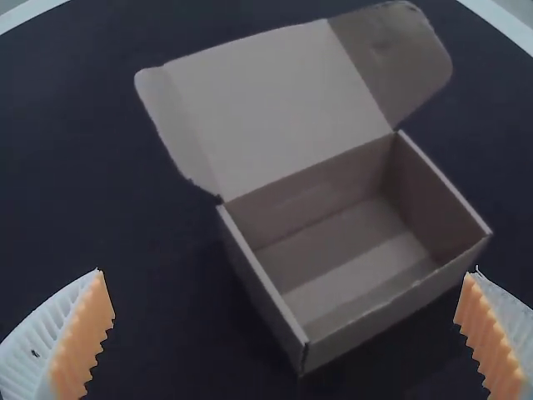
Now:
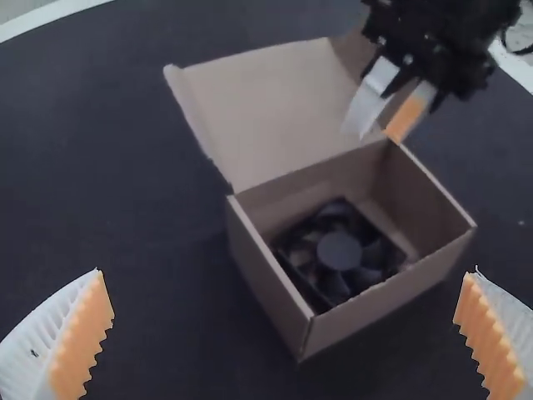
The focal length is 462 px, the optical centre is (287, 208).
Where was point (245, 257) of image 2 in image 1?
[239, 270]
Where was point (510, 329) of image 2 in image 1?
on the gripper
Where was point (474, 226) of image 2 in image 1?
[489, 233]
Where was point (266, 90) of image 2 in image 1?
[257, 84]
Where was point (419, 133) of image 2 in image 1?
[431, 118]
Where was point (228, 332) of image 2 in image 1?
[224, 348]
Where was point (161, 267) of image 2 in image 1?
[154, 278]
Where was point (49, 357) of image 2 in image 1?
on the gripper
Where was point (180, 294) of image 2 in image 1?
[173, 307]
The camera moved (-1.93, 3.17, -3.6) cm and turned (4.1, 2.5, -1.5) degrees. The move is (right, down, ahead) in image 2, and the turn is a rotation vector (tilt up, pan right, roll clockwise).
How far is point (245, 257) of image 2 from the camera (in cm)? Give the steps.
Same point in image 1: (239, 270)
Lens distortion: small
Corrected for the turn = (239, 270) rotated by (-4.1, -2.5, 1.5) degrees = (216, 303)
Disparity in y = 303 − 257 = 46 px
Pixels from centre = 303 − 208 = 95 px
Depth = (focal length × move down − pixels from centre × move ahead) ÷ disparity = (462 × 3.17 − 95 × (-3.6)) ÷ 46 = (1464.54 − (-342)) ÷ 46 = 1806.54 ÷ 46 = 39.3 cm
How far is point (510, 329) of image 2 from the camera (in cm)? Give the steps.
Same point in image 1: it moves with the camera, so can't triangulate
Estimated depth ≈ 9.9 cm
